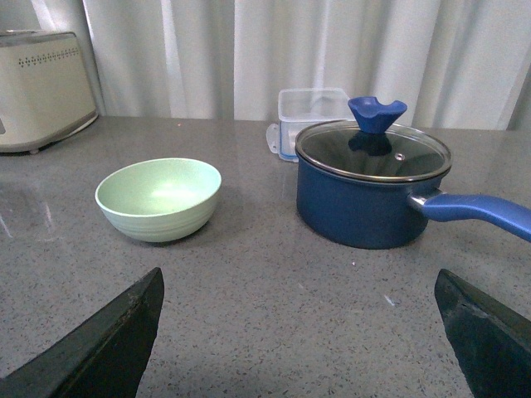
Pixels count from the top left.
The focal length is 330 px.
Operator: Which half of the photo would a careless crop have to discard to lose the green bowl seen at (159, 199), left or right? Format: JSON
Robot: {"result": "left"}
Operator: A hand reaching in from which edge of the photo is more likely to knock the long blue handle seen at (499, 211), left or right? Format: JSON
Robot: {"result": "right"}
